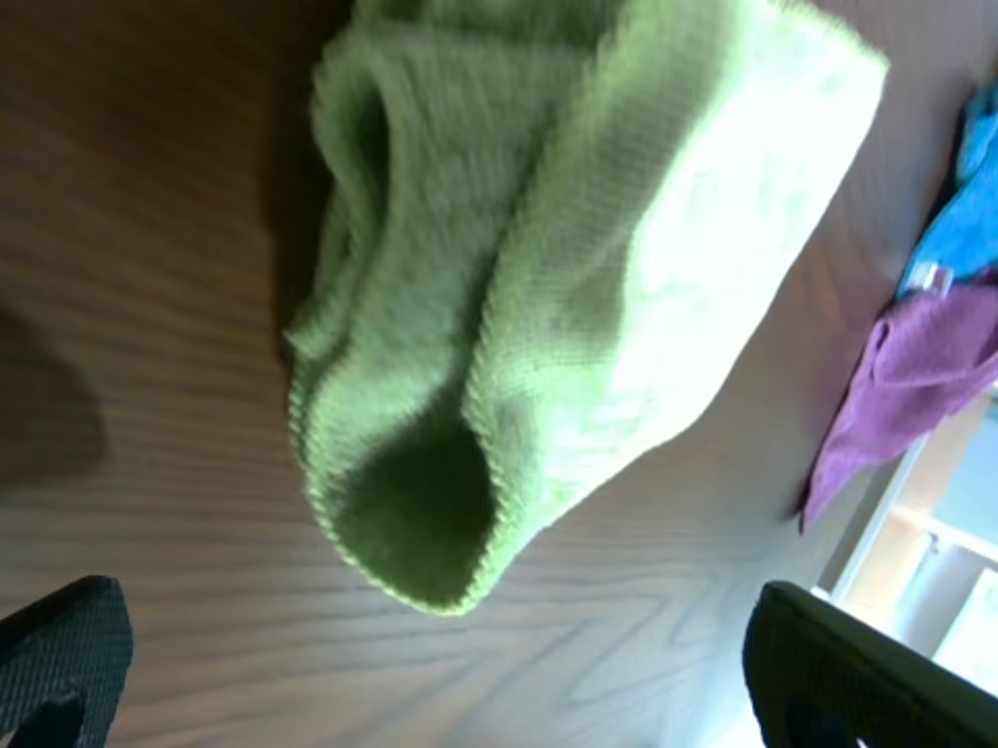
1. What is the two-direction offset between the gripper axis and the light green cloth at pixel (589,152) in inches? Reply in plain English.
Jog 0.8 in to the right and 2.4 in up.
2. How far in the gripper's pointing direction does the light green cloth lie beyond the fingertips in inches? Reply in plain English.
About 0.7 in.
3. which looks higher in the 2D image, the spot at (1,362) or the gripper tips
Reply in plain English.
In the 2D image, the spot at (1,362) appears higher than the gripper tips.
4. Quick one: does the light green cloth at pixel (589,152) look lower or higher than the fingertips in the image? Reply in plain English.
The light green cloth at pixel (589,152) is higher in the image.
